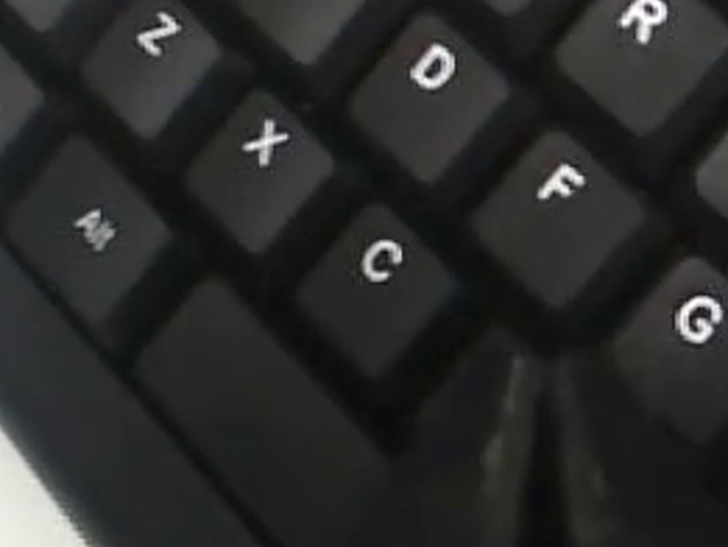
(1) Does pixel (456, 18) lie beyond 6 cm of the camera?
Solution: Yep
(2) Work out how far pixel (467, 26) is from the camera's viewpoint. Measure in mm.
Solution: Approx. 146 mm
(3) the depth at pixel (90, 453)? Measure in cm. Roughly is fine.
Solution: Approx. 17 cm
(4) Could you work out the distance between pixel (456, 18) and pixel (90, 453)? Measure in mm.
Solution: Approx. 67 mm
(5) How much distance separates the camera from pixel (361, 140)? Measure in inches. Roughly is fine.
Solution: Approx. 6 in
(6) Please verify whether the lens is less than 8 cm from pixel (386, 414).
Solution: Nope
